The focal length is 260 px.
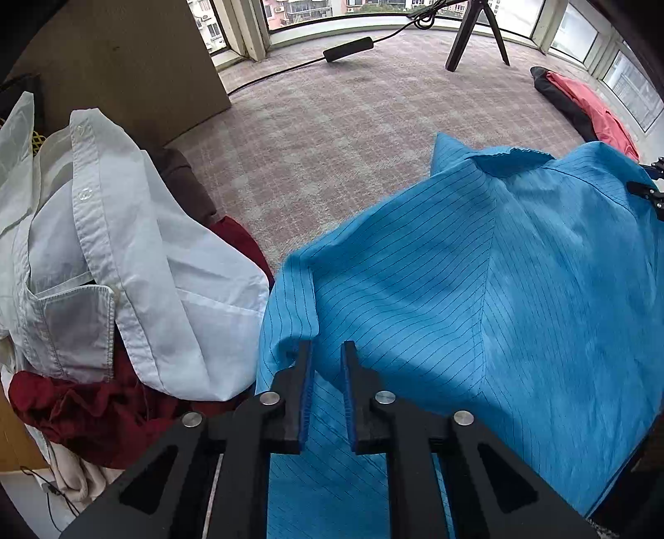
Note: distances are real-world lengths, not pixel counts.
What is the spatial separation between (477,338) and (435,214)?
0.08 meters

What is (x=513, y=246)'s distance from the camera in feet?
0.50

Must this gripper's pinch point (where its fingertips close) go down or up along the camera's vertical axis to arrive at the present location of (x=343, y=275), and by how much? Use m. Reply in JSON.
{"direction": "up", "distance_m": 0.037}

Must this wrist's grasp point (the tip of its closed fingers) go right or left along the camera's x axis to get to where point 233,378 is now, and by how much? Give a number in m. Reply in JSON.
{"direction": "left", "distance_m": 0.058}

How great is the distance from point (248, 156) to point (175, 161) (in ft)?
0.25

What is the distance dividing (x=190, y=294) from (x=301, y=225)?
9.7 centimetres

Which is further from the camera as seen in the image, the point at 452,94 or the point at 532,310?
the point at 452,94

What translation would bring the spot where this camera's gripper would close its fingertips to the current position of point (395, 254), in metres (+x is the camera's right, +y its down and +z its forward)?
(0.039, -0.049, 0.013)

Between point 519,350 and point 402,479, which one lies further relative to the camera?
point 519,350

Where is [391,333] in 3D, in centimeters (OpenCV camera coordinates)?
(3.4, 2.9, 12.9)

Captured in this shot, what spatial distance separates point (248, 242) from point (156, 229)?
2.80 inches

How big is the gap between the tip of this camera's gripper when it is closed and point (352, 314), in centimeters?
2.1

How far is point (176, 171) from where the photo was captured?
192mm

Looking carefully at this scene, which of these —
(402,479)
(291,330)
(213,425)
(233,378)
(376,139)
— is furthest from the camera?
(376,139)

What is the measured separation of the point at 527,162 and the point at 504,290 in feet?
0.46

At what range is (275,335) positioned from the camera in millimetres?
116

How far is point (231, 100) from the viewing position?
0.25m

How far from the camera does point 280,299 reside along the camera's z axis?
12.6 cm

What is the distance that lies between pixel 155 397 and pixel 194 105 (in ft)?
0.99

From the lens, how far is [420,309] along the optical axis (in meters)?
0.14

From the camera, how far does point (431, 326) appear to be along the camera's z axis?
5.34 inches

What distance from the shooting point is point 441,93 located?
0.23 m

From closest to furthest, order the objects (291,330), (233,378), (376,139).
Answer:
1. (291,330)
2. (233,378)
3. (376,139)

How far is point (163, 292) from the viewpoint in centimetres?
12.9

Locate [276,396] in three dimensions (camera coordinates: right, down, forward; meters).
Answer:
(-0.017, 0.038, 0.075)

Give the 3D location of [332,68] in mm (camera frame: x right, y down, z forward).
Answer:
(6, -281, 252)

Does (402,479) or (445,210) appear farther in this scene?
(445,210)
